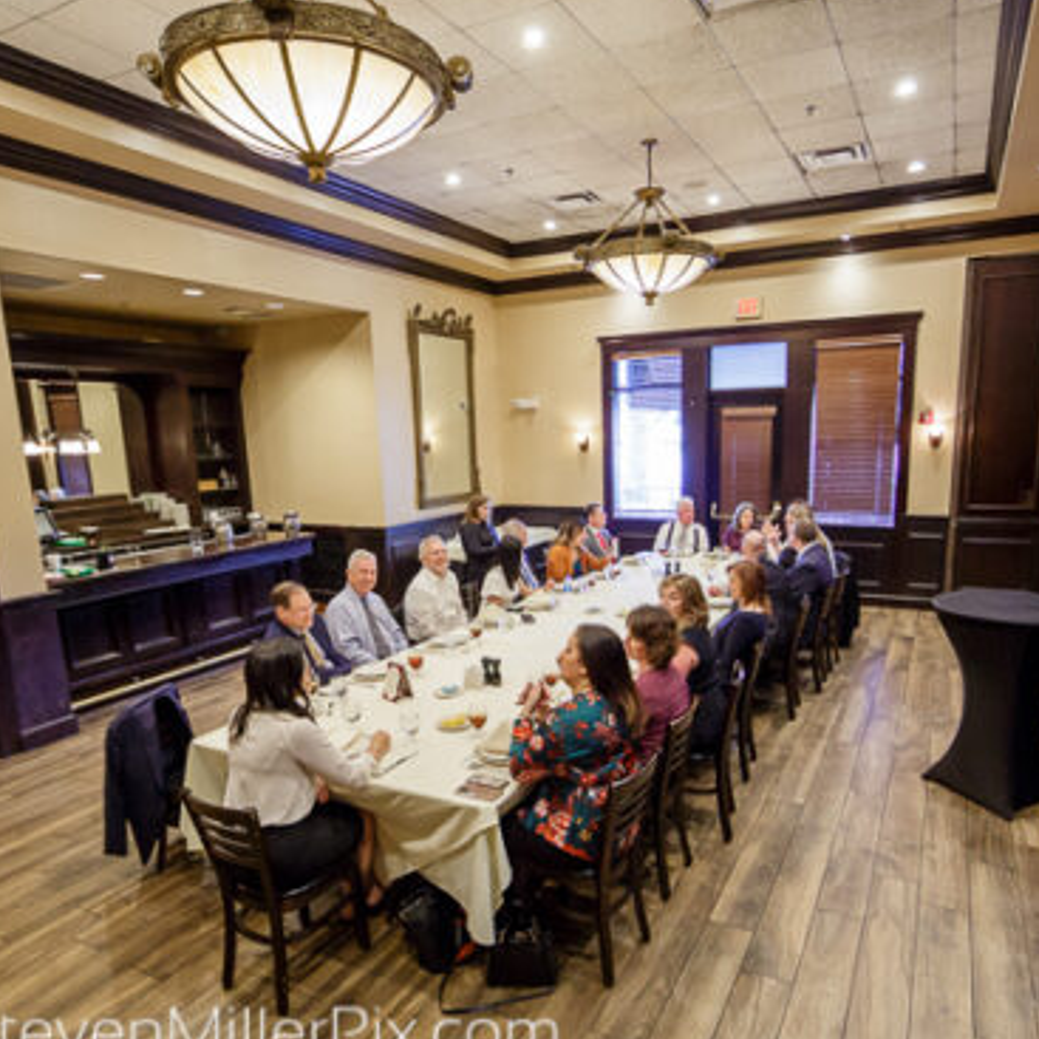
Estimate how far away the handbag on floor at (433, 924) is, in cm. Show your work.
Endpoints: (406, 876), (454, 967)
Real size ~ 37.2 cm
Apparent size = sqrt((454 - 406)**2 + (967 - 876)**2) = 103 px
Focal length ~ 760 px
Depth = focal length * real size / apparent size = 760 * 37.2 / 103 = 274.5 cm
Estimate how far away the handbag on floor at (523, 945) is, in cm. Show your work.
Endpoints: (524, 902), (524, 990)
Real size ~ 31.0 cm
Apparent size = 990 - 902 = 88 px
Depth = focal length * real size / apparent size = 760 * 31.0 / 88 = 267.7 cm
